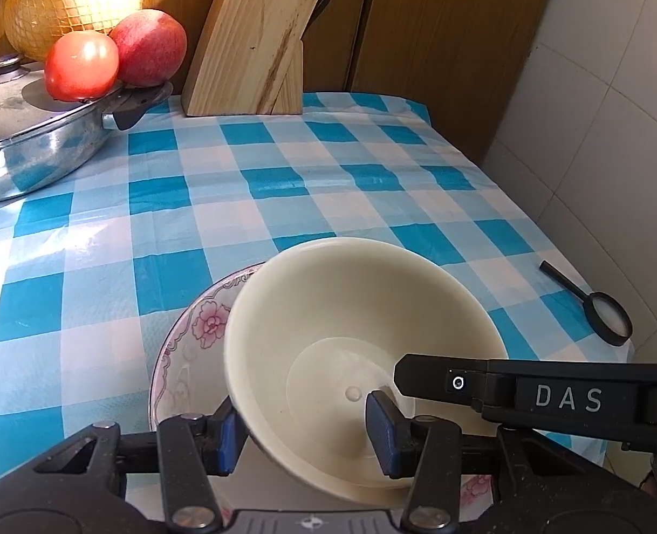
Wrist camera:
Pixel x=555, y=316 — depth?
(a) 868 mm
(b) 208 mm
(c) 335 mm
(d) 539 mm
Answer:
(c) 335 mm
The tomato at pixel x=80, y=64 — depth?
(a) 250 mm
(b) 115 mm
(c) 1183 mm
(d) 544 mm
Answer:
(a) 250 mm
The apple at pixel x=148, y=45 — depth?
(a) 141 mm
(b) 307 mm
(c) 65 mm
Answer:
(b) 307 mm
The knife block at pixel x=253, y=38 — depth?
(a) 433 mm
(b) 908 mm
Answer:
(a) 433 mm
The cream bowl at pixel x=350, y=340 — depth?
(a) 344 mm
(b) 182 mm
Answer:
(b) 182 mm
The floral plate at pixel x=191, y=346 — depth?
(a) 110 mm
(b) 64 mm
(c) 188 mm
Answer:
(c) 188 mm
